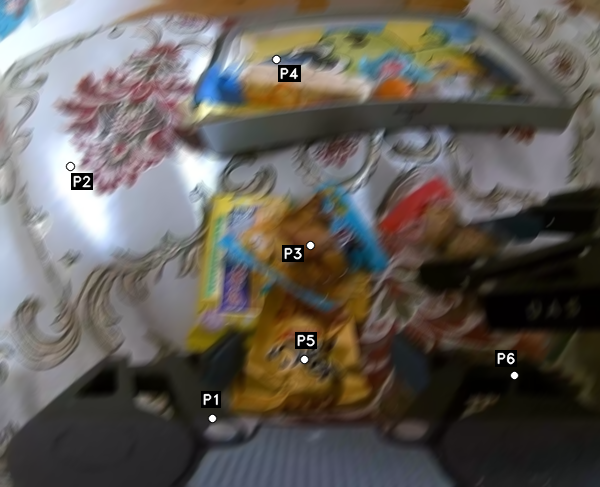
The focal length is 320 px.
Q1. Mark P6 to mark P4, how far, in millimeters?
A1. 393 millimetres.

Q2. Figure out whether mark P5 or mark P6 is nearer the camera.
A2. Mark P6.

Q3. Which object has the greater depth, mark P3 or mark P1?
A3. Mark P3.

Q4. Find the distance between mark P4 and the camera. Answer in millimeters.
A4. 347 millimetres.

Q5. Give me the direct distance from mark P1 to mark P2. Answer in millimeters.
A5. 224 millimetres.

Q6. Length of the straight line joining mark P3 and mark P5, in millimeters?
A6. 68 millimetres.

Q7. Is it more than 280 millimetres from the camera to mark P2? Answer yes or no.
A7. No.

